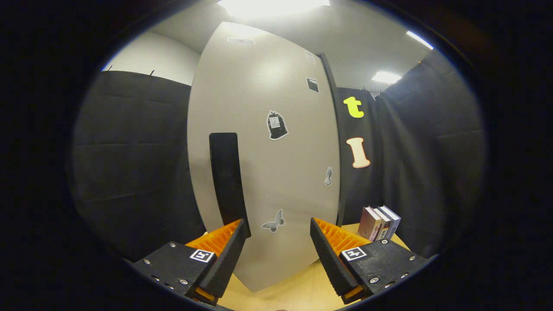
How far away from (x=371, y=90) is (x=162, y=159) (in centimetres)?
214.9

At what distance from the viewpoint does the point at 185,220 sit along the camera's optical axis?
2.758 ft

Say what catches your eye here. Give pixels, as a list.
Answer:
- table (298, 289)
- butterfly sticker (273, 223)

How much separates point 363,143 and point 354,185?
425 millimetres

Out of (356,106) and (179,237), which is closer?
(179,237)

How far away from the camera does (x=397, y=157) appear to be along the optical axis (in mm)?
839

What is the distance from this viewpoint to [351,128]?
3.739 ft

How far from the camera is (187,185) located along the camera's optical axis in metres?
0.94

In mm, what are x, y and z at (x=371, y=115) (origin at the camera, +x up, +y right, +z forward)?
(509, 893, 1118)

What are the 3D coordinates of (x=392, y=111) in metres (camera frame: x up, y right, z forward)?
(0.494, 0.967, 0.872)

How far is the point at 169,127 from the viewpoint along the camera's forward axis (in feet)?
2.79

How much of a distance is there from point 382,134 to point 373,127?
0.394 ft

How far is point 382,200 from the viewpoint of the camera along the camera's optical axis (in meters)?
0.93

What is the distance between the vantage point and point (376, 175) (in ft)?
3.33

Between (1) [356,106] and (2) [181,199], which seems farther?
(1) [356,106]

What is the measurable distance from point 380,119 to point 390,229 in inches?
45.55

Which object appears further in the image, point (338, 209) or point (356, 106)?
point (356, 106)

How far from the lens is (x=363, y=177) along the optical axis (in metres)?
1.04
